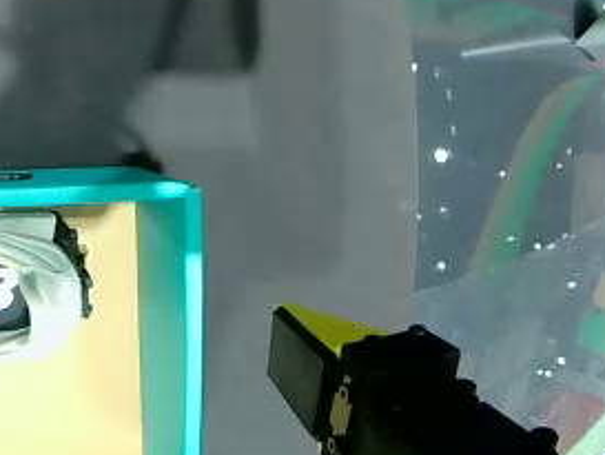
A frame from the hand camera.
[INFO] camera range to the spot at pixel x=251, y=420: 431 millimeters
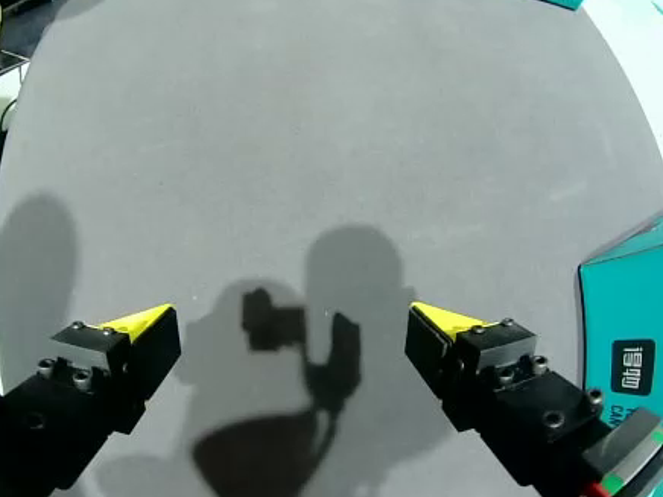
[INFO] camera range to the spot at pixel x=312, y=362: 231 millimeters
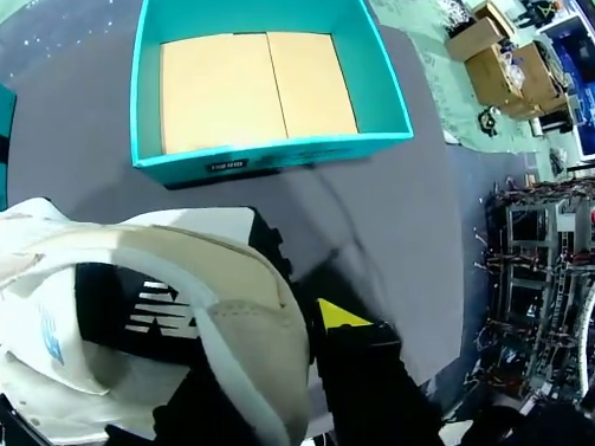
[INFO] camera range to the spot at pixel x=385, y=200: 471 millimeters
